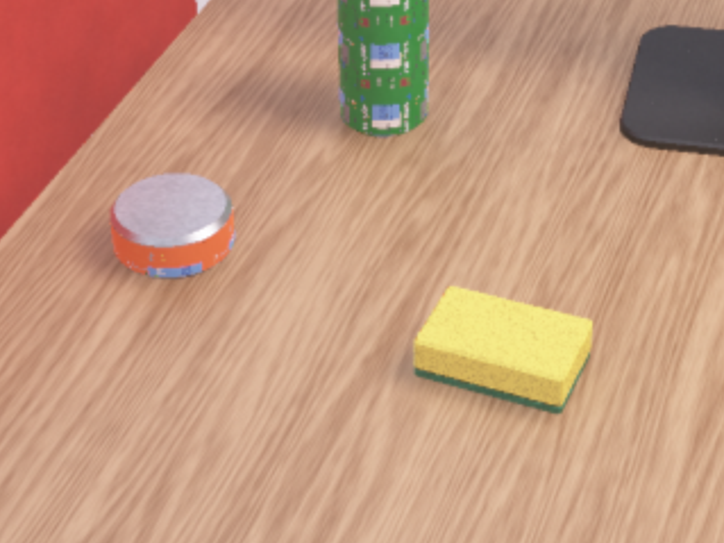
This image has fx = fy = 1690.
How far is the sponge seen at (502, 348) away from the point at (706, 69), in mm? No need to be exact. Use a full sentence.
=> distance from the sponge seen at (502, 348) to the point at (706, 69) is roughly 394 mm
Tell me the distance between the camera and the can seen at (171, 226). Report lengths in mm. No need to be exact. Use a full sentence.
=> The can seen at (171, 226) appears at a camera distance of 1133 mm.
What distance separates the sponge seen at (502, 348) from the camera, in mm? No need to be exact. Use a full sentence.
=> In this image, the depth of the sponge seen at (502, 348) is roughly 1036 mm.
Compute the norm of the vector from the can seen at (171, 226) to the point at (116, 141). Report lengths in mm. No need to be exact. Use a full sentence.
=> The distance from the can seen at (171, 226) to the point at (116, 141) is 174 mm.
Is the camera closer to the point at (461, 94) than to the point at (459, 385)?
=> No.
